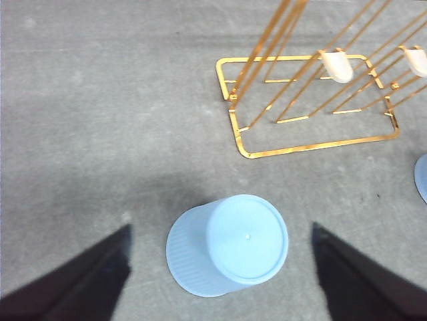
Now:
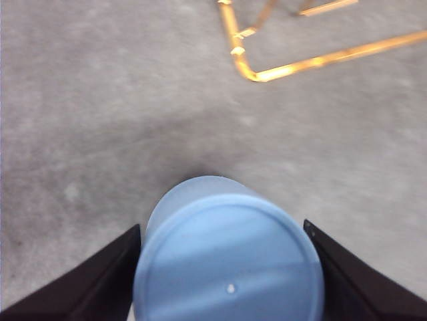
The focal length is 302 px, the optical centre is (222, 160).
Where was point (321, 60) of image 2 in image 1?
[289, 150]
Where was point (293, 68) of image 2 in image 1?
[272, 153]
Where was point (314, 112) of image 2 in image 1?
[284, 180]
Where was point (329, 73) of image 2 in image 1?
[293, 158]
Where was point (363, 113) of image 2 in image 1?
[315, 185]
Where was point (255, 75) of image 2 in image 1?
[248, 154]
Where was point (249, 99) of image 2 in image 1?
[244, 169]
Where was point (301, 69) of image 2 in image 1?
[277, 154]
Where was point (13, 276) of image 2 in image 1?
hidden
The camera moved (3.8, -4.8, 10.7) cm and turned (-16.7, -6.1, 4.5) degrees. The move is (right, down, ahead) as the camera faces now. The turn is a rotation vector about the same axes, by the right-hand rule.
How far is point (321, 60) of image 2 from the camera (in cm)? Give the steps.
Same point in image 1: (289, 150)
Lens distortion: small
With the camera's turn undone = (289, 150) rotated by (16.7, 6.1, -4.5) degrees = (324, 49)
Shift in y = 49 − 60 = -11 px
Pixels from centre = 49 − 160 = -111 px
Depth = (focal length × move down − pixels from centre × move ahead) ÷ shift = (302 × (-4.8) − (-111) × 10.7) ÷ (-11) = (-1449.6 − (-1187.7)) ÷ (-11) = -261.9 ÷ (-11) = 23.8 cm
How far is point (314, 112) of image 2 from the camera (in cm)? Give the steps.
Same point in image 1: (284, 180)
Lens distortion: small
With the camera's turn undone = (284, 180) rotated by (16.7, 6.1, -4.5) degrees = (319, 83)
Shift in y = 83 − 112 = -29 px
Pixels from centre = 83 − 160 = -77 px
Depth = (focal length × move down − pixels from centre × move ahead) ÷ shift = (302 × (-4.8) − (-77) × 10.7) ÷ (-29) = (-1449.6 − (-823.9)) ÷ (-29) = -625.7 ÷ (-29) = 21.6 cm
